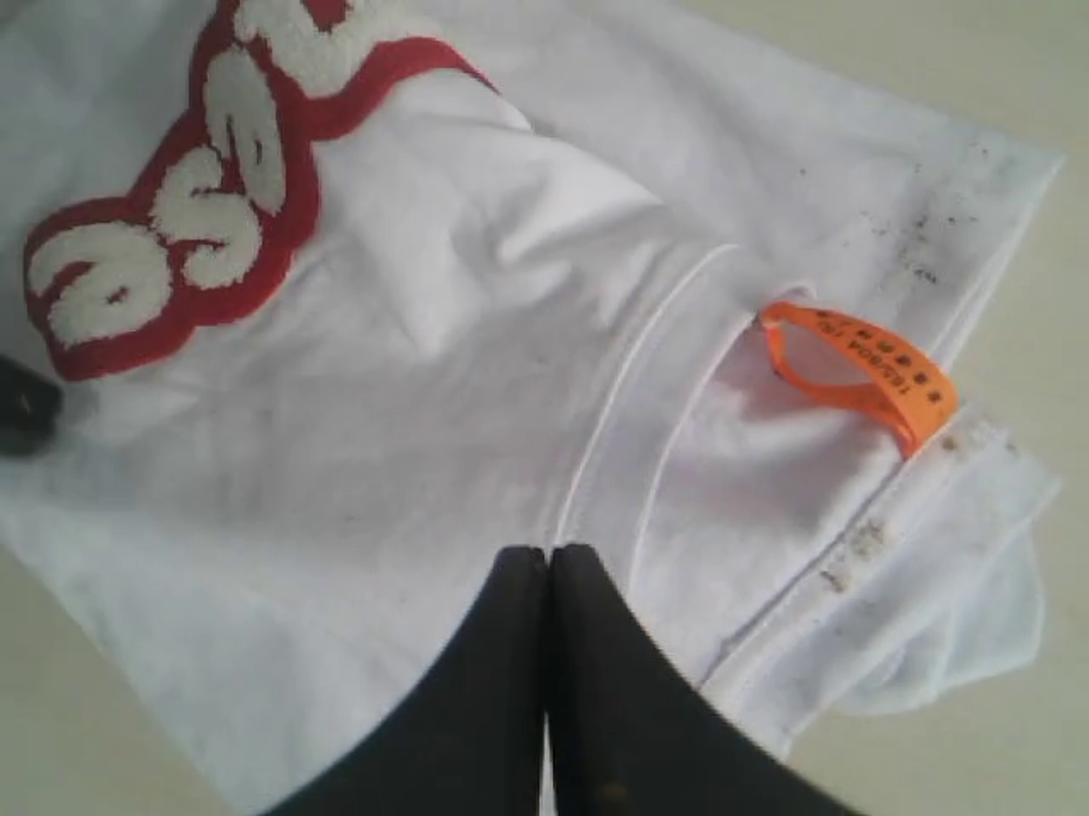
> will need to grip the orange tag, how wide is it
Report lengths in cm.
2.1 centimeters
> Next: overall length of the orange tag.
A) 10.2 centimeters
B) 22.0 centimeters
C) 4.8 centimeters
C
> please estimate depth for the orange tag
A) 6.3 centimeters
B) 18.2 centimeters
C) 10.7 centimeters
B
